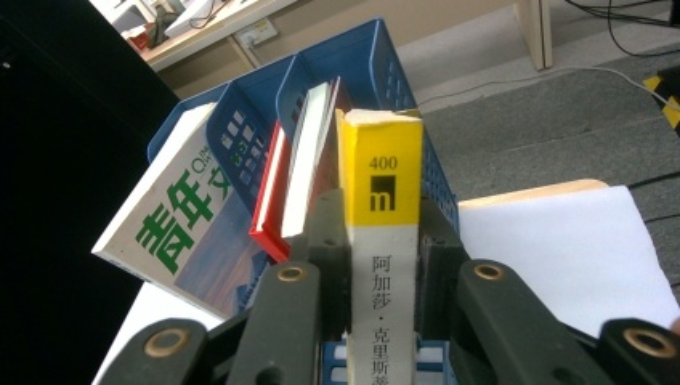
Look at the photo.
Query: Give the 3D distance separating the spot at (220, 276) and the spot at (544, 199).
Result: 38.7 centimeters.
Query: Out of the spot at (254, 82) and the spot at (61, 215), which one is the farther away?
Result: The spot at (61, 215).
Query: Compute the depth of the spot at (135, 291) in camera coordinates.
Result: 149.0 centimeters.
Query: Ranking the spot at (544, 199) and the spot at (98, 340) by distance from the camera, which comes out farther?
Result: The spot at (98, 340).
